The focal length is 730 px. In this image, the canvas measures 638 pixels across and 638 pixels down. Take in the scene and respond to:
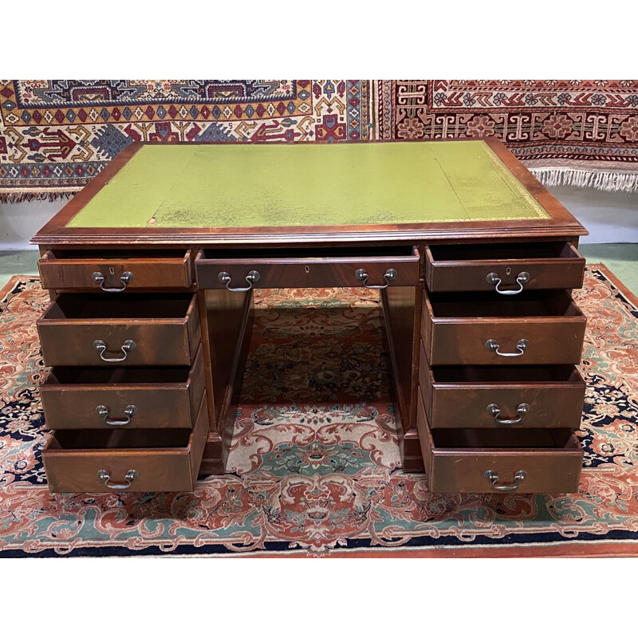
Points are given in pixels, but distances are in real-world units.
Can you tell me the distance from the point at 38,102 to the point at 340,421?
2.05 metres

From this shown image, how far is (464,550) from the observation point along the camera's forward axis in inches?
67.7

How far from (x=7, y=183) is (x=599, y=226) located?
281cm

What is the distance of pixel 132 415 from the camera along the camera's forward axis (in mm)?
1682

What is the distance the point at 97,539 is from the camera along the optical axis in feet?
5.82

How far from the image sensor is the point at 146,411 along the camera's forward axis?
1680 millimetres

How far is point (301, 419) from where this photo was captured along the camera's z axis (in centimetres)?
225

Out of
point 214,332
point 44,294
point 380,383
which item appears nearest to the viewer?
point 214,332

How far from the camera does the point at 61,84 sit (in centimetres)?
317

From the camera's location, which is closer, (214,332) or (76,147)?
(214,332)

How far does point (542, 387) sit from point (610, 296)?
157cm

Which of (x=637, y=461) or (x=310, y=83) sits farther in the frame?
(x=310, y=83)

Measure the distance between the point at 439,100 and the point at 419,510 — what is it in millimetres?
1982

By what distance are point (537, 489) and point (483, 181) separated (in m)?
0.85

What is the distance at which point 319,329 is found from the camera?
2793mm

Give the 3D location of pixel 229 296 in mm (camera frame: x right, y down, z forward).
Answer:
(-285, -72, 2316)

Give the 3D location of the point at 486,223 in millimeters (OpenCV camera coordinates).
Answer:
(394, -225, 1721)

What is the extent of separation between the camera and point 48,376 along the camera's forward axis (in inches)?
67.3

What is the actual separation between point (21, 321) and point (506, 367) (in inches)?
75.8

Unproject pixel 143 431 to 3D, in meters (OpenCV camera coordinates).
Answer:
(-0.46, 0.30, 1.92)

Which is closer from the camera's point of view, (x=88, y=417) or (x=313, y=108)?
(x=88, y=417)

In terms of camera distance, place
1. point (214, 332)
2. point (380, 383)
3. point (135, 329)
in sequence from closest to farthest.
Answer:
point (135, 329) → point (214, 332) → point (380, 383)

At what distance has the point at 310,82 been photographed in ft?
10.4
